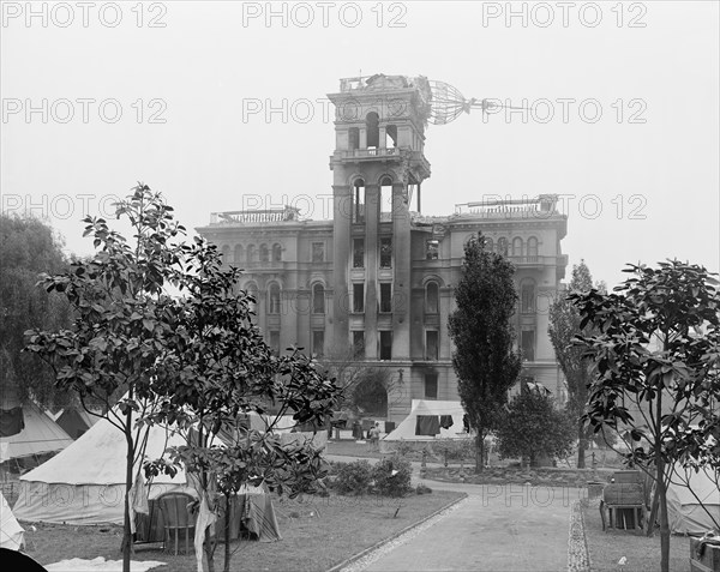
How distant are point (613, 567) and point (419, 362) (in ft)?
164

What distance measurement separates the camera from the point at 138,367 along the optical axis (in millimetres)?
8938

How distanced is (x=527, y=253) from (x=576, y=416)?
28585 mm

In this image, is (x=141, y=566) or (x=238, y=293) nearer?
(x=238, y=293)

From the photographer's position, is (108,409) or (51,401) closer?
(108,409)

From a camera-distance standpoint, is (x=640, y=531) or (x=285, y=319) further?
(x=285, y=319)

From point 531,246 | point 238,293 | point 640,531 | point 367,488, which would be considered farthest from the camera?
point 531,246

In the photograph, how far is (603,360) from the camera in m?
8.46

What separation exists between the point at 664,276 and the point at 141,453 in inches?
240

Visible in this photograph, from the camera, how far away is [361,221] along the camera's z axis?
65.9m

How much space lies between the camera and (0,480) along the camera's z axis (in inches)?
1029

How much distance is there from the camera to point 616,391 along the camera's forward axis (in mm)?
8836

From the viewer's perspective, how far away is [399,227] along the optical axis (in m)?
64.9

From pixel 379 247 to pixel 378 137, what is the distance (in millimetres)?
8502

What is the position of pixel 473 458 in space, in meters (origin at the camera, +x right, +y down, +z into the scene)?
(5.13, 7.82, 38.53)

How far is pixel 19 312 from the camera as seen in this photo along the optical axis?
30.8 meters

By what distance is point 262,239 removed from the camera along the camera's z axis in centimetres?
6969

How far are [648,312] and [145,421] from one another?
5699 mm

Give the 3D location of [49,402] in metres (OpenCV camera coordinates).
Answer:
(-11.64, 4.37, 31.94)

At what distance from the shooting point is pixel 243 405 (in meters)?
9.49

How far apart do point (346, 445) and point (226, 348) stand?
38.0 meters

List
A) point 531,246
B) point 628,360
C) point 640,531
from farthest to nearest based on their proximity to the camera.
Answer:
point 531,246 > point 640,531 > point 628,360

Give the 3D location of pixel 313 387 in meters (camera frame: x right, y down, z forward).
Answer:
(-0.52, 1.16, 9.65)
